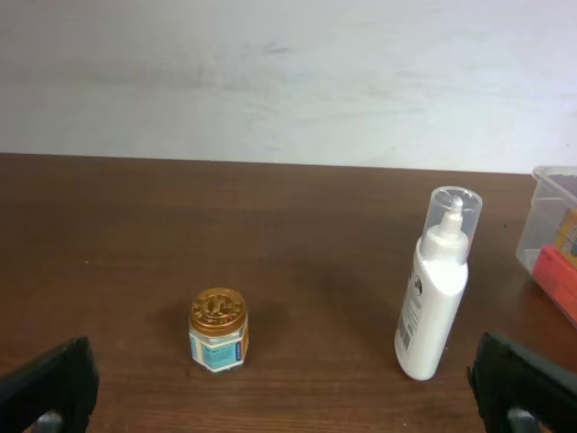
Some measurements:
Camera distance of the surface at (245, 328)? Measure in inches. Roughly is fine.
About 11in.
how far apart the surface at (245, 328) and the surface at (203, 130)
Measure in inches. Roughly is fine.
roughly 16in
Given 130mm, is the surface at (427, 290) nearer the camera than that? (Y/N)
N
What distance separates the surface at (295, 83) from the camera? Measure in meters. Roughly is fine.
Depth: 0.58m.
